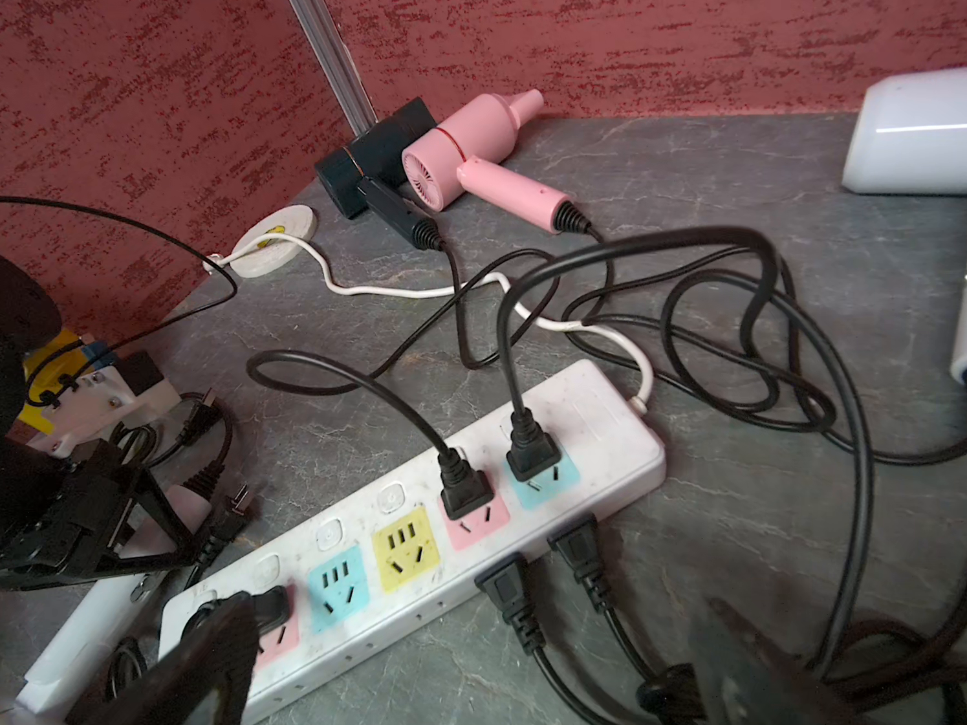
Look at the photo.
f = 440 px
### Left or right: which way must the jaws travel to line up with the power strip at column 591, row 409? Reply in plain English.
Right.

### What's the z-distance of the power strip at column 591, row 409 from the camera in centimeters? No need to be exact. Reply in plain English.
Close to 25 cm.

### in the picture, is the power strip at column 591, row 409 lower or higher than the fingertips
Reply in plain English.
The power strip at column 591, row 409 is higher in the picture.

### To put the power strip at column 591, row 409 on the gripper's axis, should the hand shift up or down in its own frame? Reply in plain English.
You'd move down.

